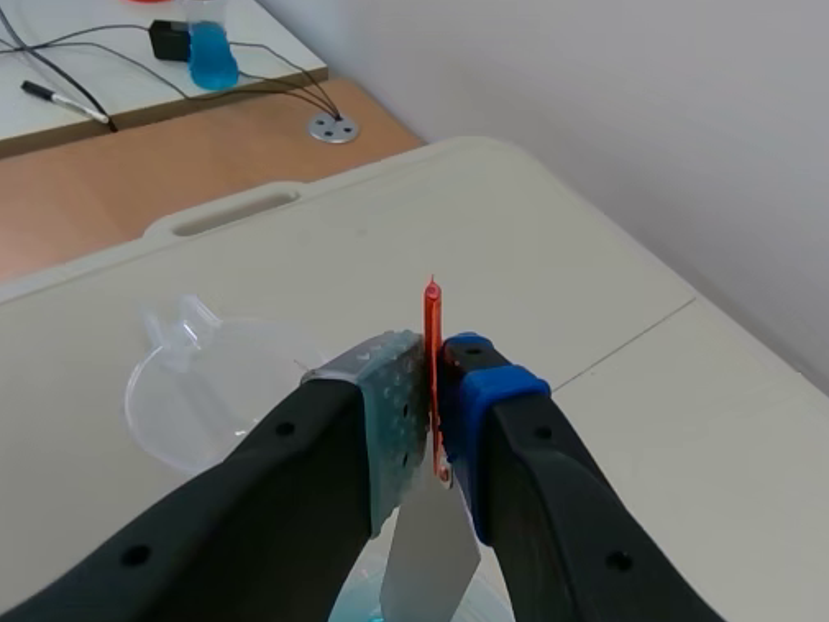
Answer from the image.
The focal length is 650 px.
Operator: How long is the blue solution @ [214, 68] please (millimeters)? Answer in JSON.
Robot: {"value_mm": 90}
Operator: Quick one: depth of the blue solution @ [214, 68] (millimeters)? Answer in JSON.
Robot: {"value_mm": 946}
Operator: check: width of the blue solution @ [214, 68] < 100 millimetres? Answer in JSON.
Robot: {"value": true}
